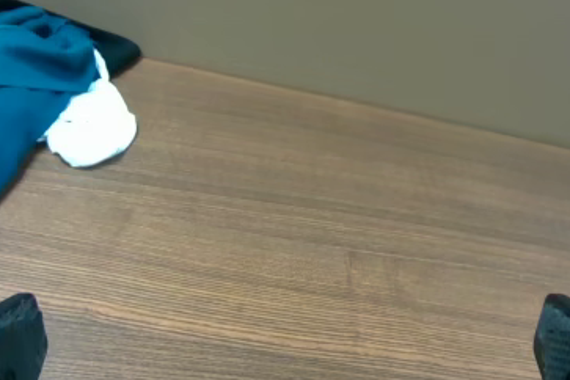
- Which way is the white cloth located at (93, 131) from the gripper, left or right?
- Left.
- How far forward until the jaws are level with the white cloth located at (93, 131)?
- 31.3 centimeters.
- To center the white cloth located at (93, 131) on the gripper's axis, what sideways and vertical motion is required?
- Left: 16.8 centimeters; down: 10.9 centimeters.
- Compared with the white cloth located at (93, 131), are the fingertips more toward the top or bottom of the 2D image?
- Bottom.
